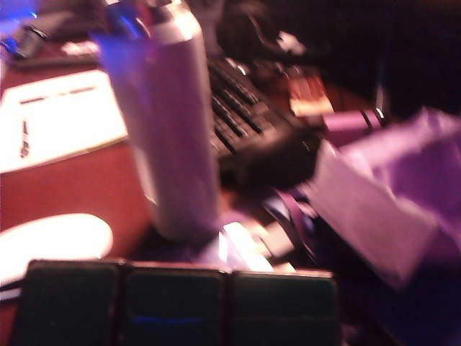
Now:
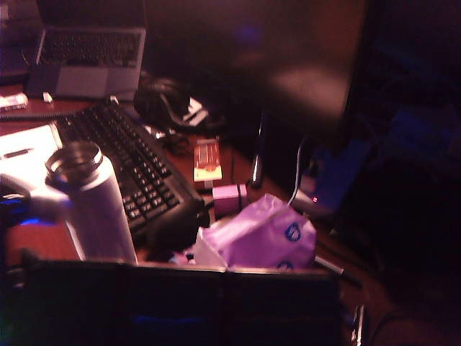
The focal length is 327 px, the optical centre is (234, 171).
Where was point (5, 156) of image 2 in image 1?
[71, 92]
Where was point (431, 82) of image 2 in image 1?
out of view
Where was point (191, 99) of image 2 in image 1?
[282, 31]
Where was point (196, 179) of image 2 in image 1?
[297, 114]
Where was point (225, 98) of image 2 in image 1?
[325, 30]
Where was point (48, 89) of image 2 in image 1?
hidden
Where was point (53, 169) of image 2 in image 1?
[109, 4]
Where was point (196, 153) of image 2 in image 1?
[293, 87]
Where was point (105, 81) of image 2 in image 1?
hidden
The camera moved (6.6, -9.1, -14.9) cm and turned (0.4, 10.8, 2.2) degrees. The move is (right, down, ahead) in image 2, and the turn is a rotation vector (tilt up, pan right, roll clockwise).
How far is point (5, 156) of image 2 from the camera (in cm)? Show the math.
In image 1: (71, 92)
Lens distortion: small
Corrected for the turn = (71, 92) rotated by (-0.4, -10.8, -2.2) degrees = (-18, 93)
Disparity in y = 93 - 156 = -63 px
Pixels from centre = 93 - 171 = -78 px
Depth = (focal length * move down - pixels from centre * move ahead) / disparity = (327 * (-9.1) - (-78) * (-14.9)) / (-63) = (-2975.7 - 1162.2) / (-63) = -4137.9 / (-63) = 65.7 cm
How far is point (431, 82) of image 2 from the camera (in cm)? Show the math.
In image 1: out of view, so can't triangulate
Depth: about 84.6 cm
